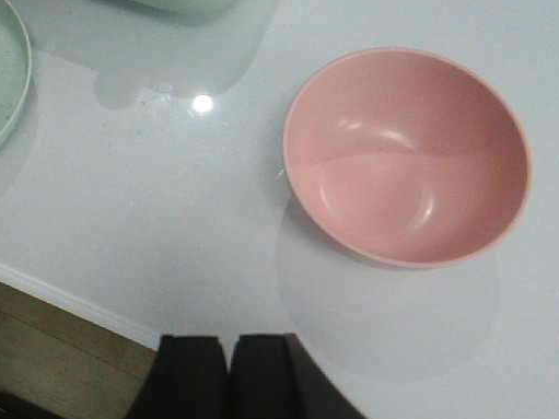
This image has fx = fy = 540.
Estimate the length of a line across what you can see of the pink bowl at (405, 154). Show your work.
True span: about 13.3 cm
Opposite edges: (319, 71), (491, 244)
Apparent span = sqrt((491 - 319)^2 + (244 - 71)^2) = 244 px
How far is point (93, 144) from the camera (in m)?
0.36
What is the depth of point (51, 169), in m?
0.35
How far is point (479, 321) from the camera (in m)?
0.32
